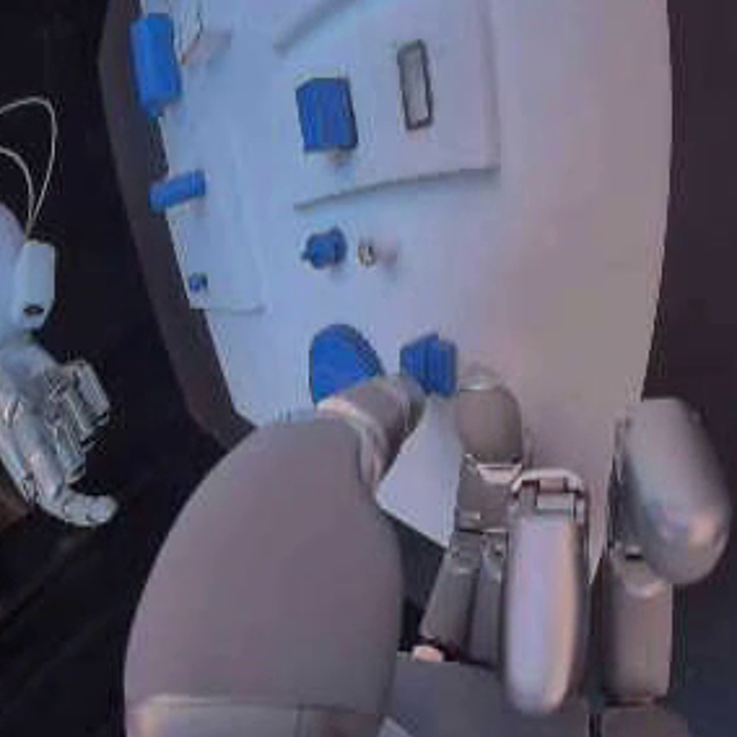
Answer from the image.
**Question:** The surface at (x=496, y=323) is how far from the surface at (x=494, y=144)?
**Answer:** Somewhere around 52 mm.

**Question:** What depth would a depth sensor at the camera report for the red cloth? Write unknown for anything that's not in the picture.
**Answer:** unknown

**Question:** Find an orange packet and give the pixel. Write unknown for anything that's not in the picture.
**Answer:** unknown

